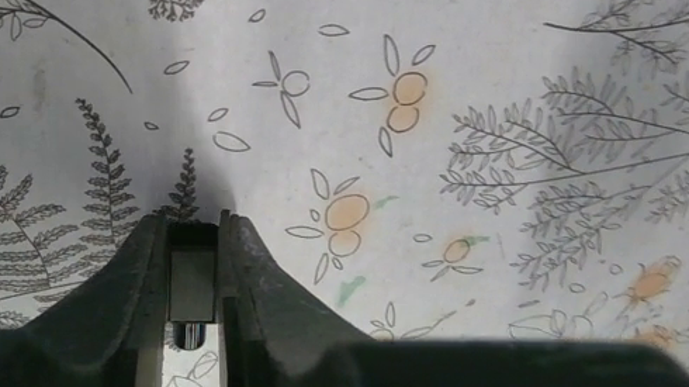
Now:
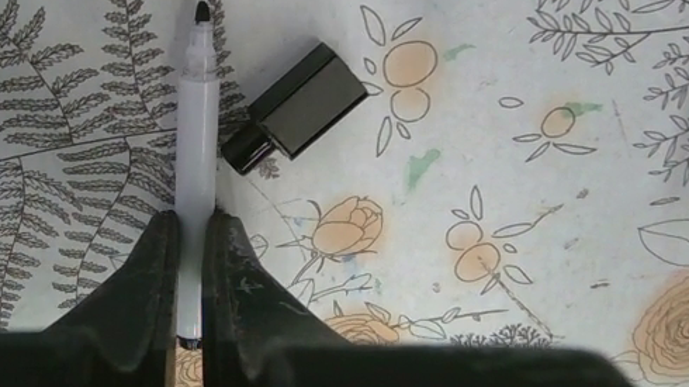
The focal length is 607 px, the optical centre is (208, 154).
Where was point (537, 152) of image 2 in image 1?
[440, 274]
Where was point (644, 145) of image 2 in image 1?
[517, 264]
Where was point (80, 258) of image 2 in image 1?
hidden
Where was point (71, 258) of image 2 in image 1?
hidden
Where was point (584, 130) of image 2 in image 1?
[475, 255]
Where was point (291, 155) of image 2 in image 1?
hidden
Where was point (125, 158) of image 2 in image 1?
hidden
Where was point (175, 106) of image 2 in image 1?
hidden
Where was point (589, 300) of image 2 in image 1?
hidden
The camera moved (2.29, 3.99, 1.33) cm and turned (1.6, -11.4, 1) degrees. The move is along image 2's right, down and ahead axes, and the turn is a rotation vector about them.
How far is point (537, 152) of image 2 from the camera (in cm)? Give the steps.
Match in image 1: (440, 274)
Lens distortion: small
With the camera's turn undone = (440, 274) rotated by (-1.6, 11.4, -1) degrees = (597, 300)
Disparity in y = 300 - 152 = 148 px
Pixels from centre = 300 - 154 = 146 px
Depth = (focal length * move down - pixels from centre * move ahead) / disparity = (607 * 3.99 - 146 * 1.33) / 148 = (2421.93 - 194.18) / 148 = 2227.75 / 148 = 15.1 cm
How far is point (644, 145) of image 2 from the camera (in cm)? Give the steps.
Match in image 1: (517, 264)
Lens distortion: too large to triangulate
Estimated depth ~ 15.3 cm
